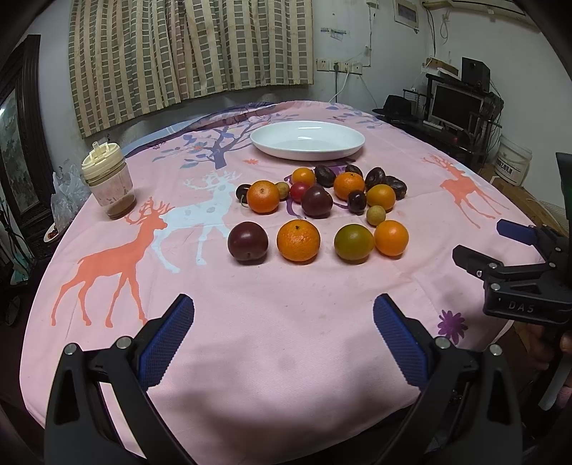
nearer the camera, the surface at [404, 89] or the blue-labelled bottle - Not in frame
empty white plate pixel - [307, 140]
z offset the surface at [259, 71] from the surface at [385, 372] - 85.3 cm
